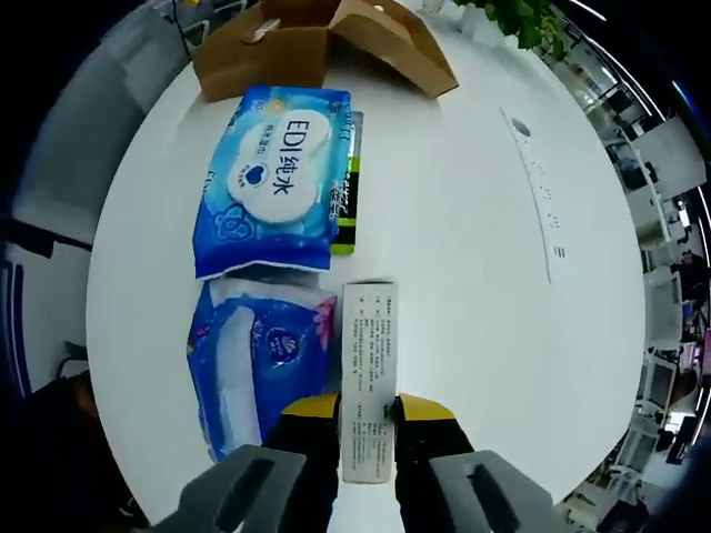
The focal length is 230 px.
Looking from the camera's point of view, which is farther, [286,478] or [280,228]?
[280,228]

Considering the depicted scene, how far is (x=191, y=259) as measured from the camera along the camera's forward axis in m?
0.157

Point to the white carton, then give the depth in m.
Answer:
[369,372], 0.117 m

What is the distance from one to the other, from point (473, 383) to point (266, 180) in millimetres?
237

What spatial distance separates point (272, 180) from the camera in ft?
0.471

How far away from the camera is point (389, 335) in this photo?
12.4 cm

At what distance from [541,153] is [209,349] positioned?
46.2 centimetres

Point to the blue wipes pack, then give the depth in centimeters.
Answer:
[276, 176], 14.4 centimeters

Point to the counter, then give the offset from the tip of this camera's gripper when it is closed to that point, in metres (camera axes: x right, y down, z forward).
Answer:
(467, 222), offset (0.084, -0.115, 0.075)

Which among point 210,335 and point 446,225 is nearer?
point 210,335

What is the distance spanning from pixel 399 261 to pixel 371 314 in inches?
2.86

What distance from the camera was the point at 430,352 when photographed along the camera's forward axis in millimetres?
180

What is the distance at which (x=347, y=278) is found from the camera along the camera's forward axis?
178mm

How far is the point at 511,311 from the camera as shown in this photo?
0.653 feet

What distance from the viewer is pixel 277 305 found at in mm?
120

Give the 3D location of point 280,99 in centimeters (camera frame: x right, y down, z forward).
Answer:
(-7.6, -16.6, 15.0)

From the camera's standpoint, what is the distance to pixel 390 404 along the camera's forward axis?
108 millimetres

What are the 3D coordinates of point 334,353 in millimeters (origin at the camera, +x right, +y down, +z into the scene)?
(-23, 50, 167)

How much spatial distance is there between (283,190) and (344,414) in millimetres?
142
